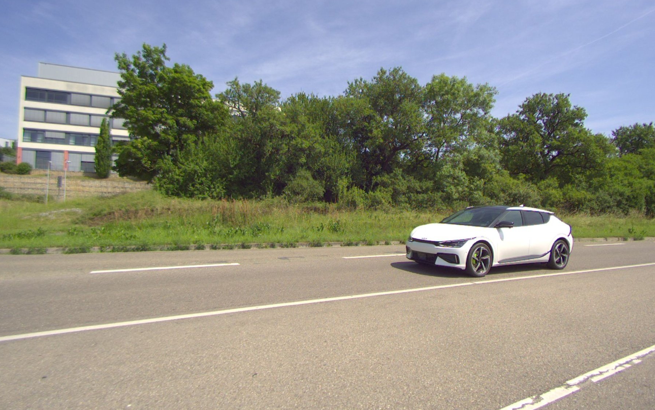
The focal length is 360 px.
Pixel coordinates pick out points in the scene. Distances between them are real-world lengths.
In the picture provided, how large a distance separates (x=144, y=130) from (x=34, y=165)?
196 feet

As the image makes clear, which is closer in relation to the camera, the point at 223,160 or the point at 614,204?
the point at 223,160

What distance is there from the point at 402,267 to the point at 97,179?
250ft

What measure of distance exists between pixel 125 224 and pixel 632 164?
43.3m

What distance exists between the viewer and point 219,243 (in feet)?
38.2

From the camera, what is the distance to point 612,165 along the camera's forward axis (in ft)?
113

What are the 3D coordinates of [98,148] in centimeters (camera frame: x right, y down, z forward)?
(-4493, -1068, 6998)

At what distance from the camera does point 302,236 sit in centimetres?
1317

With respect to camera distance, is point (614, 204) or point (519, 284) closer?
point (519, 284)

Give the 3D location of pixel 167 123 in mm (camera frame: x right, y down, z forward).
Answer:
(-13332, -6505, 29666)

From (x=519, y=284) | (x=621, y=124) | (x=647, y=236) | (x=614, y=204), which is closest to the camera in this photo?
(x=519, y=284)

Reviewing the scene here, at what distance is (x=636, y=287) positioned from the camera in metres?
6.90

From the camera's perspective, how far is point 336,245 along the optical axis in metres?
12.5

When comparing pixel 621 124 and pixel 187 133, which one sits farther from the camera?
pixel 621 124

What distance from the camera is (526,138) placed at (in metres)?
36.0

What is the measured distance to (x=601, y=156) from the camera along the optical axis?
30.7 m

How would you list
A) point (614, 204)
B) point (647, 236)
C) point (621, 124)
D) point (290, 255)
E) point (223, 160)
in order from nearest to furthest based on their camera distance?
point (290, 255) < point (647, 236) < point (223, 160) < point (614, 204) < point (621, 124)

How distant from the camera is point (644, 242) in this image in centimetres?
1643

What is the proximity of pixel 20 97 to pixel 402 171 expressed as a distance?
81552 millimetres

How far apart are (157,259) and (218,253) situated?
1842 mm

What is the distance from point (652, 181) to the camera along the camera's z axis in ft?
104

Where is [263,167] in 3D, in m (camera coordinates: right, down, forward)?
(-4.80, -2.68, 26.85)

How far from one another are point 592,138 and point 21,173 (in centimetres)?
8397
